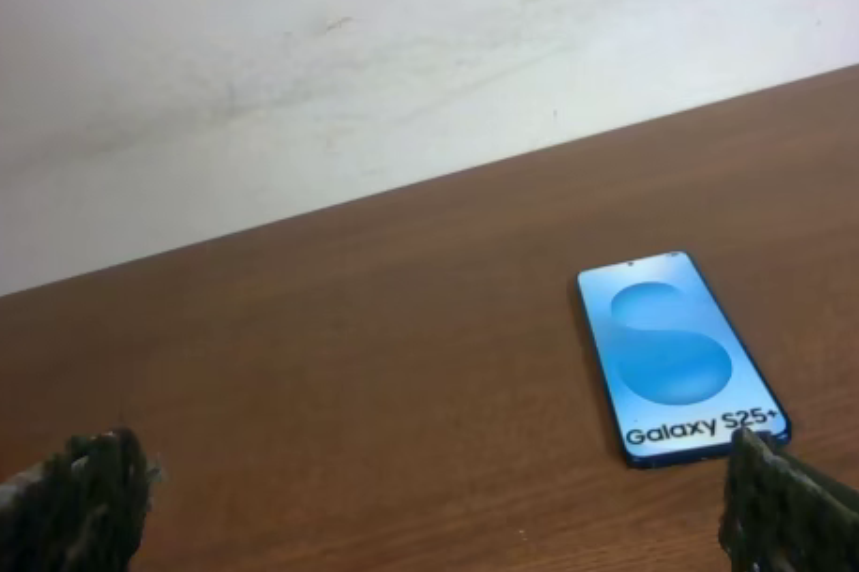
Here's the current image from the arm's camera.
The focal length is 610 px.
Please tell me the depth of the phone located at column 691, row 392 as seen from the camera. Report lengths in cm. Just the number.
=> 30.2
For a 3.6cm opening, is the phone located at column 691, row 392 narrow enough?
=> Nope.
